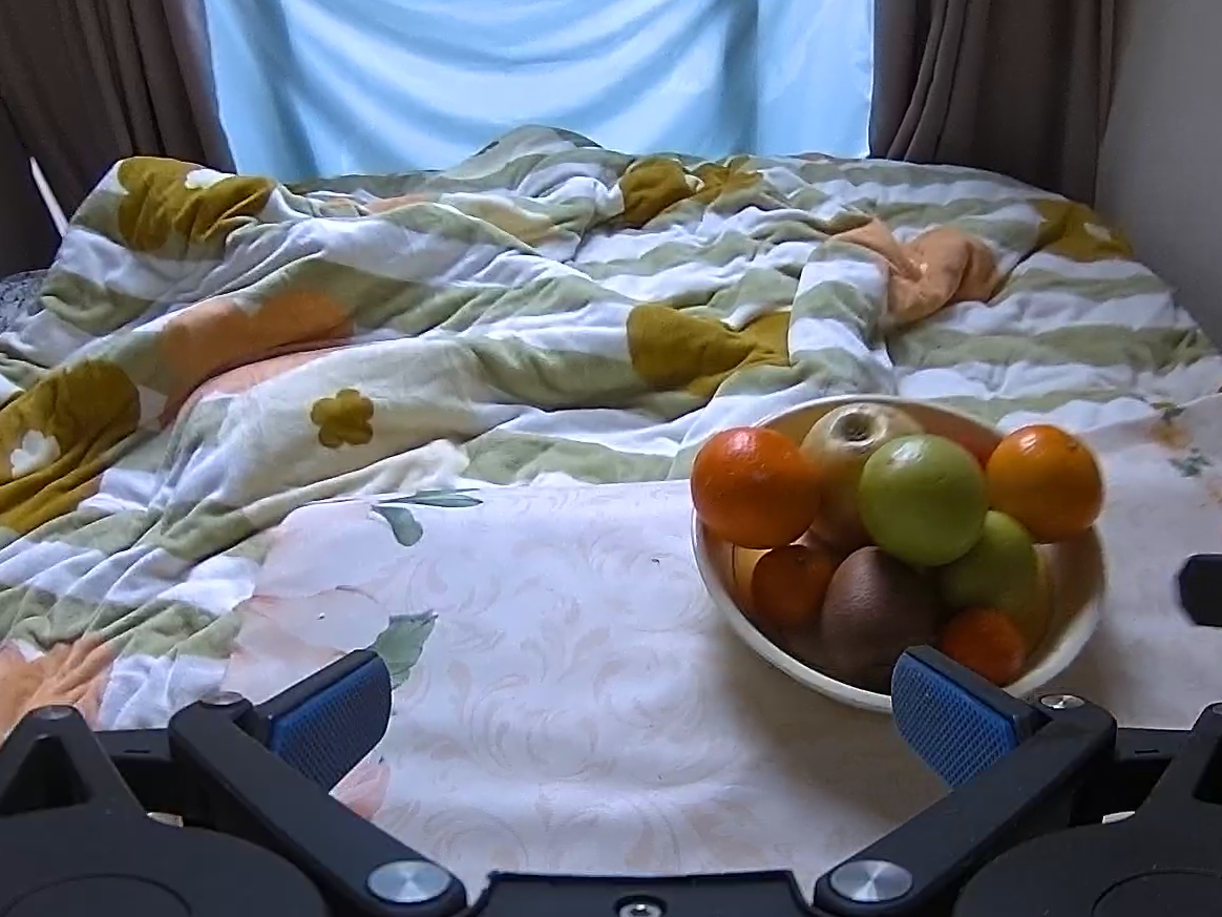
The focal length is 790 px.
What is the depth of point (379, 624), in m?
0.360
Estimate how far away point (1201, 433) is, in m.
0.429
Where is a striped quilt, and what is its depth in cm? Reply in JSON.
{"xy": [59, 524], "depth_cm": 68.0}
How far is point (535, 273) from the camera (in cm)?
90.1
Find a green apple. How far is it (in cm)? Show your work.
Position in the image: (922, 486)
Edges: (918, 436), (926, 566)
Span in pixels = sqrt((926 - 918)**2 + (566 - 436)**2) = 130 px
Actual span ~ 5.2 cm
Distance = focal length * actual span / span in pixels = 790 * 5.2 / 130 = 31.6 cm
